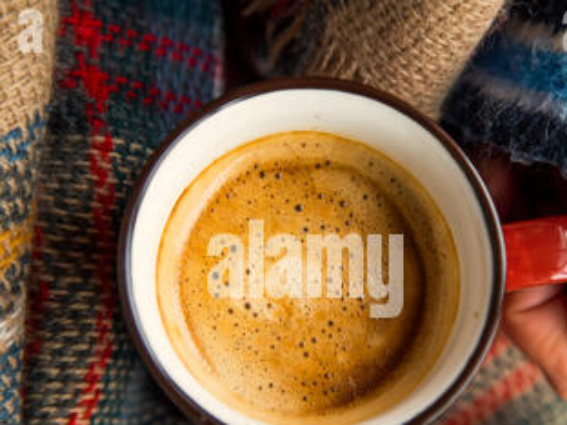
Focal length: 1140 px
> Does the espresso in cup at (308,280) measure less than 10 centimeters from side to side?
Yes
